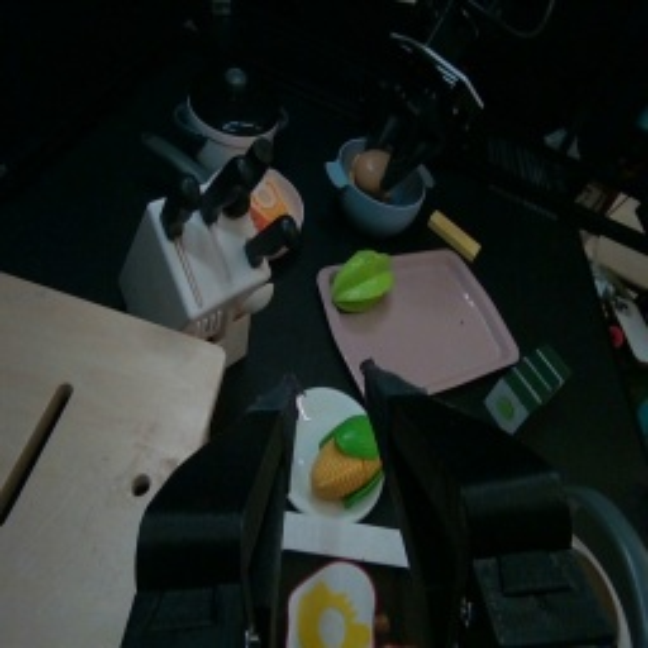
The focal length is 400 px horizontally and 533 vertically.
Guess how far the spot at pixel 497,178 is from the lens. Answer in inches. 26.5
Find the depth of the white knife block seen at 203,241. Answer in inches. 11.1
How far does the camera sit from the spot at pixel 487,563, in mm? 71
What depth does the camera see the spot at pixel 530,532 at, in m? 0.071
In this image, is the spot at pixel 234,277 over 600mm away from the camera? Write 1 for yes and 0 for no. 0
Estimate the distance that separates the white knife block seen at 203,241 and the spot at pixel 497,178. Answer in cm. 56.3
